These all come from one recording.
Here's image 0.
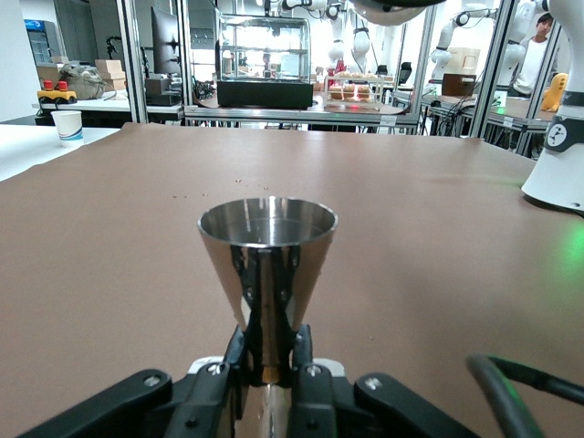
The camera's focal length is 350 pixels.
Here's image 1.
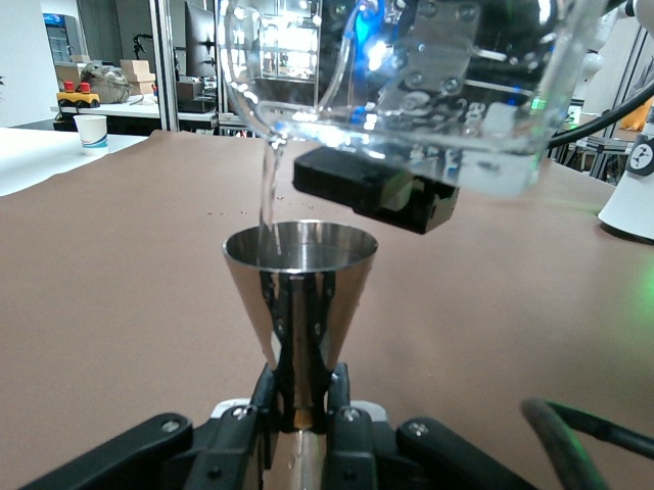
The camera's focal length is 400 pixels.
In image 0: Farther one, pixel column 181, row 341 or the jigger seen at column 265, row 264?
The farther one is pixel column 181, row 341.

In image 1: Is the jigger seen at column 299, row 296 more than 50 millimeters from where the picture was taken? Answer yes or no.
Yes

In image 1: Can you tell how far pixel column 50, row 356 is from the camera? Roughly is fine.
289 millimeters, roughly.

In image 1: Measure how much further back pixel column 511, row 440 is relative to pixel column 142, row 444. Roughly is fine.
The gap is 146 millimeters.

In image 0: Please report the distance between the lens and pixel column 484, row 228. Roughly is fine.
Roughly 519 millimeters from the viewpoint.

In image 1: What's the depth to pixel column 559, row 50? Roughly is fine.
It's 108 millimeters away.

